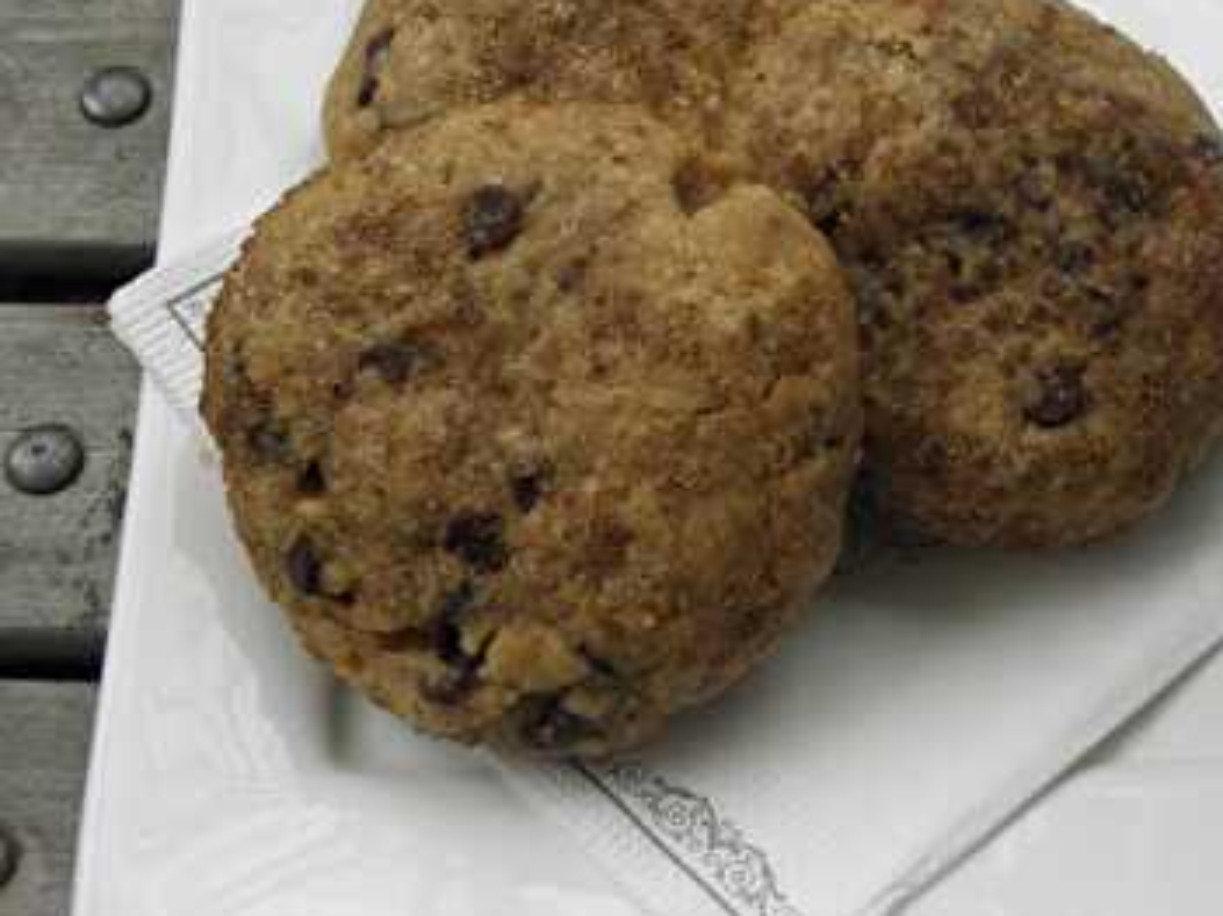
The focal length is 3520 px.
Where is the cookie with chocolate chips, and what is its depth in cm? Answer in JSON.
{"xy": [538, 423], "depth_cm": 34.0}
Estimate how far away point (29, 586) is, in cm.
39.7
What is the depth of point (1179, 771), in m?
0.355
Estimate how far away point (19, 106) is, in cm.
42.7
